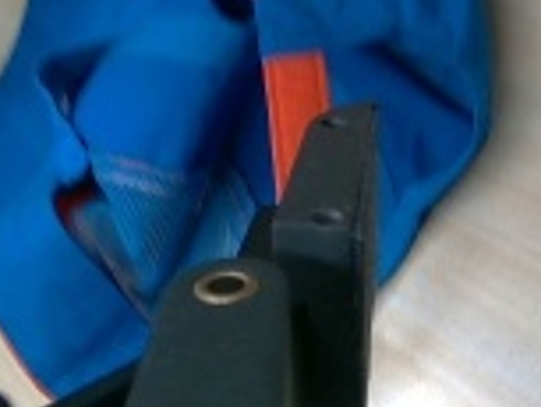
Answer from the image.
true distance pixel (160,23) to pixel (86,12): 11.8 centimetres
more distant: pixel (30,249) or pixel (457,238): pixel (30,249)
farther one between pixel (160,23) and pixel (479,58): pixel (160,23)
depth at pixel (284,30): 18.4 centimetres
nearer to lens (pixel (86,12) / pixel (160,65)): pixel (160,65)
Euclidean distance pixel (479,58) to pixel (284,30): 4.8 centimetres
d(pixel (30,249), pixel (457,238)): 12.3 centimetres
